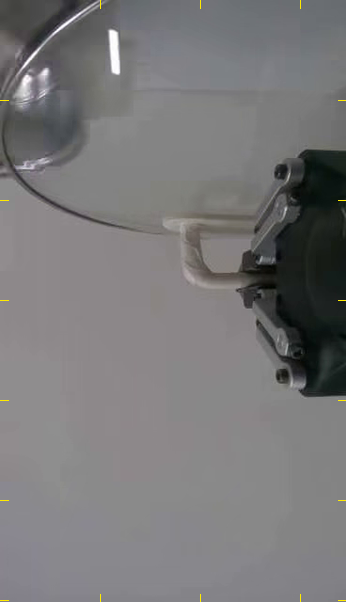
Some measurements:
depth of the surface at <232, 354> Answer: 57.3 cm
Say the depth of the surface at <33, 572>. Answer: 56.1 cm
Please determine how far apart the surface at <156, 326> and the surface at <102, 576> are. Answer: 48.1 cm
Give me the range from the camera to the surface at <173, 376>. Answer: 56.6 cm
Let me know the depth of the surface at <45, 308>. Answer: 54.0 cm
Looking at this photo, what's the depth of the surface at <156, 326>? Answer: 55.9 cm
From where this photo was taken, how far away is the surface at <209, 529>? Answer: 59.0 cm
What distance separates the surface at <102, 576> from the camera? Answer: 57.5 cm
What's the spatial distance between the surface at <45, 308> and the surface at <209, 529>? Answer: 52.0 cm
